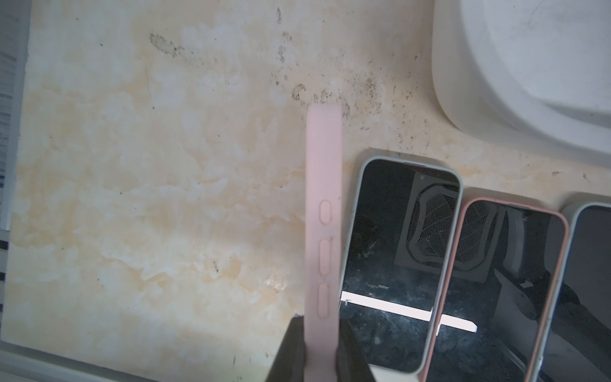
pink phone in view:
True.
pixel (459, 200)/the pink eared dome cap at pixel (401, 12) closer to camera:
Not visible.
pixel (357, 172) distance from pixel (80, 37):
9.4 inches.
